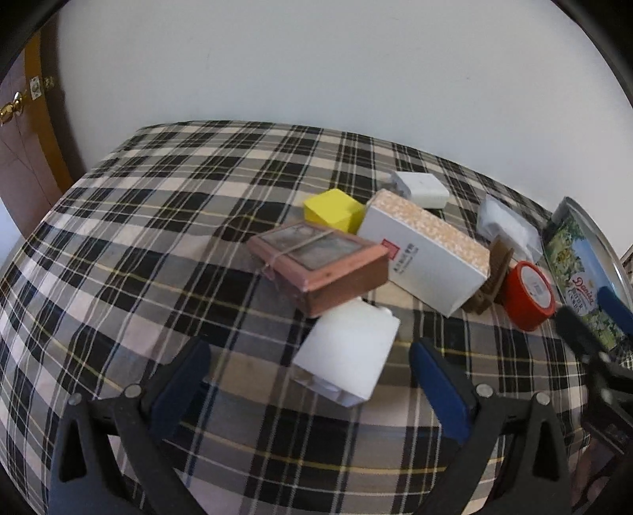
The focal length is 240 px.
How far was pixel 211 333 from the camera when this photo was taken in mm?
118

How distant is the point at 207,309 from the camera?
126mm

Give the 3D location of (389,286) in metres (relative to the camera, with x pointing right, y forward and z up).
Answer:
(0.050, 0.145, -0.009)

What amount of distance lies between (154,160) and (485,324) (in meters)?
0.367

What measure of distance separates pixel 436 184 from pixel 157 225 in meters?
0.245

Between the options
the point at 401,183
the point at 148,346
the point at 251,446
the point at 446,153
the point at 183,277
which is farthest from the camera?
the point at 446,153

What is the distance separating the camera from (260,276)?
0.465ft

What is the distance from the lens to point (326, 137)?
0.920ft

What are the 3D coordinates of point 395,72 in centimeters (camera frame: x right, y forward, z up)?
(11.2, 22.0, 25.9)

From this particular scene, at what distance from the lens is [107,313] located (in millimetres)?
114

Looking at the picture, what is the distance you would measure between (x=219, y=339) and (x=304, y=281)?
64mm

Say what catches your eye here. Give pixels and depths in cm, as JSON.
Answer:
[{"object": "white block", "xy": [346, 357], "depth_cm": 8.4}, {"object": "plaid table", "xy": [158, 238], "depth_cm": 15.4}]

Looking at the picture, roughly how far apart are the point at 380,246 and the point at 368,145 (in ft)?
0.785

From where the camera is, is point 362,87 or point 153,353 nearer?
point 153,353

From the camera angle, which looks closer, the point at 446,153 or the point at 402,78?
the point at 402,78

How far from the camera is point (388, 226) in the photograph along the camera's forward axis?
0.124 meters

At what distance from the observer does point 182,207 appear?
176 millimetres

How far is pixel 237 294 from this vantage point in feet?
0.438
